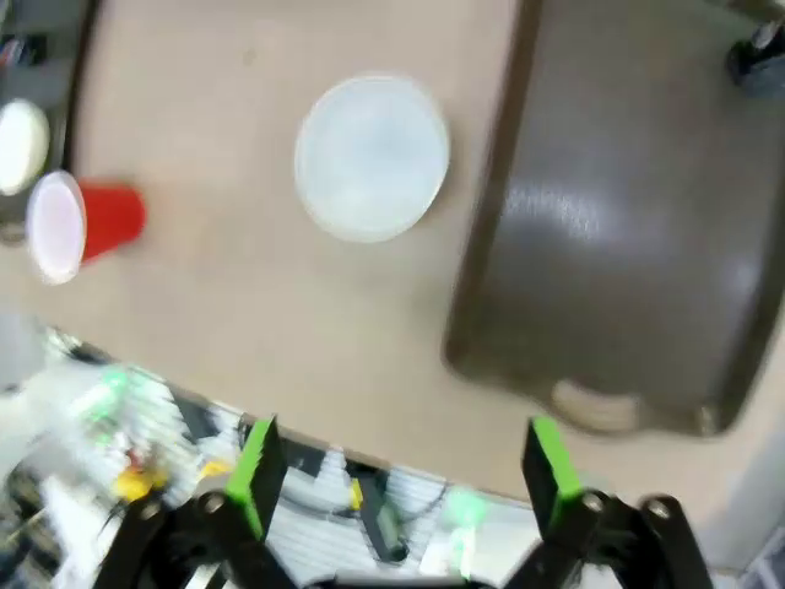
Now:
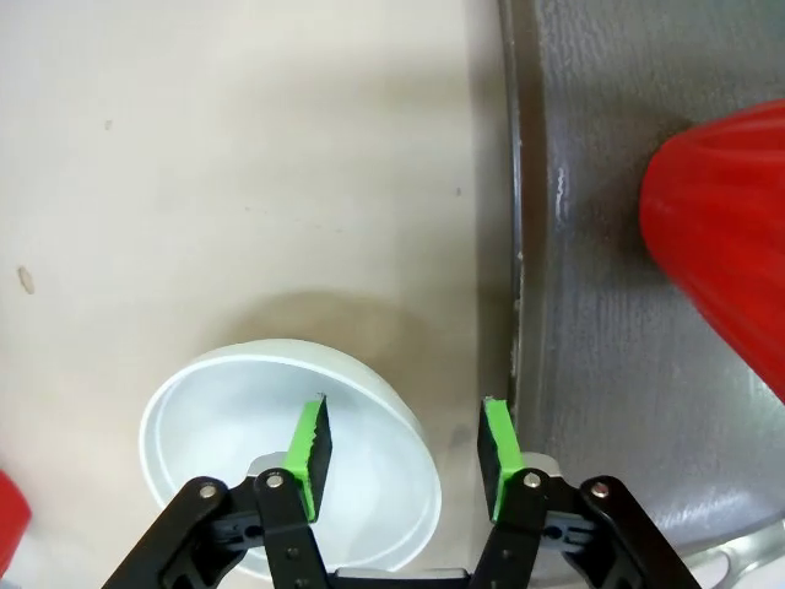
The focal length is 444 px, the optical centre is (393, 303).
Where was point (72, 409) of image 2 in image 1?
[237, 141]
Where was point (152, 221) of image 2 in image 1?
[342, 47]
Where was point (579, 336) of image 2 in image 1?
[533, 147]
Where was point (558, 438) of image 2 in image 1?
[515, 208]
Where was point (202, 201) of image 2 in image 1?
[371, 44]
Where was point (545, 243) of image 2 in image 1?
[522, 96]
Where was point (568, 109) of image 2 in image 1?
[545, 42]
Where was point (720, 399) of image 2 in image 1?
[623, 225]
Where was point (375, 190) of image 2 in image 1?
[451, 57]
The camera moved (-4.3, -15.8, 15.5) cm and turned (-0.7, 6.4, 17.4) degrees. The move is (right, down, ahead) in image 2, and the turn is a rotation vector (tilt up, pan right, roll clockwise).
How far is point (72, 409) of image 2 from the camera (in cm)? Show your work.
In image 1: (237, 141)
Lens distortion: too large to triangulate
Depth by eye ≈ 20.0 cm
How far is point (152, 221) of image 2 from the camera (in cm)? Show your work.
In image 1: (342, 47)
Lens distortion: too large to triangulate
Depth by eye ≈ 16.2 cm
